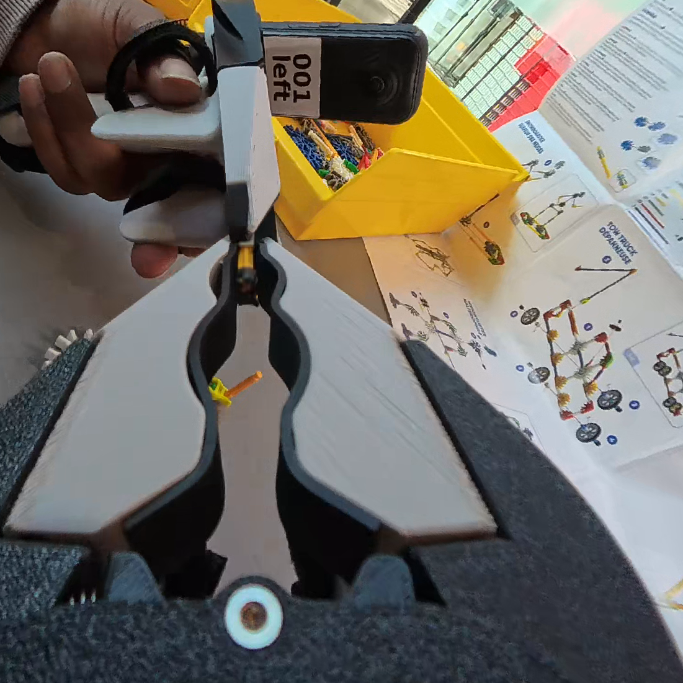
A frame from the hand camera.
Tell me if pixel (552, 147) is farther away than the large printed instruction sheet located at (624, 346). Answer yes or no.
yes
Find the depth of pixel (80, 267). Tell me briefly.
Close to 229 mm.
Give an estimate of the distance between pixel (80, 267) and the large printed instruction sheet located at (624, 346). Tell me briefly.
Looks like 408 mm.
